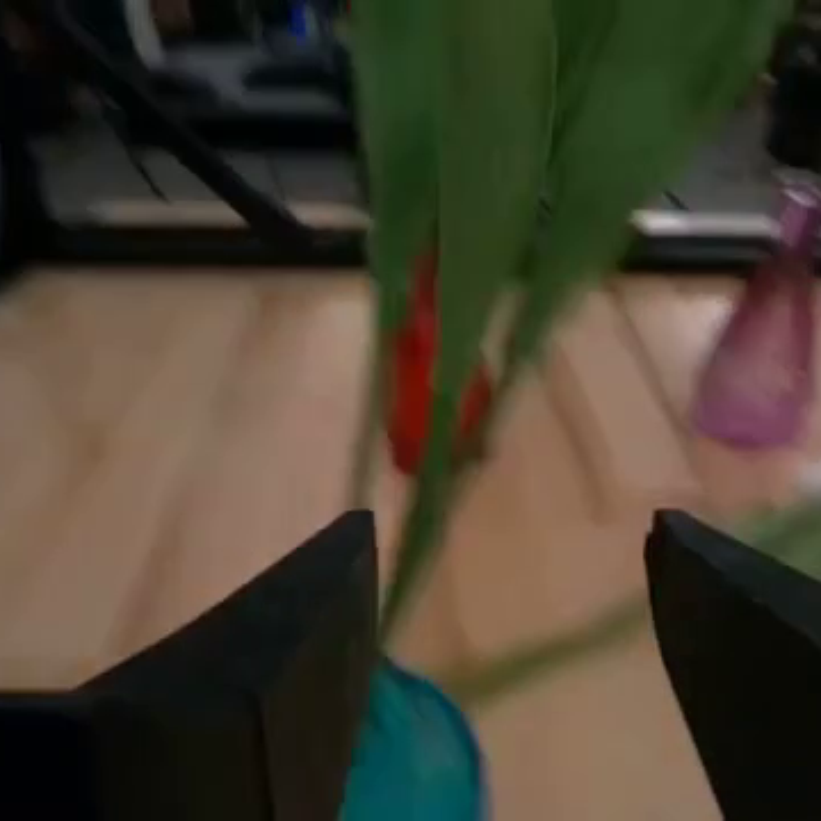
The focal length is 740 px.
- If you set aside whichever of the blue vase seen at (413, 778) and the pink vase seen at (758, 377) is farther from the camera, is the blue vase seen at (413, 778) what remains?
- Yes.
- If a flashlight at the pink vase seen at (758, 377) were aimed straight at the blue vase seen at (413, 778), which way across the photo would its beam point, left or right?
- Left.
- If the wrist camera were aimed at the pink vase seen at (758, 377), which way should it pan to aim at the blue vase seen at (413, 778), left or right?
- Left.
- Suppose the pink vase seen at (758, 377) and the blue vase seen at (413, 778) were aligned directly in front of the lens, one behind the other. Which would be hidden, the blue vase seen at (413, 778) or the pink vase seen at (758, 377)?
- The pink vase.
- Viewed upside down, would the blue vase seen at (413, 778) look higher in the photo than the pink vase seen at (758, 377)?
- Yes.
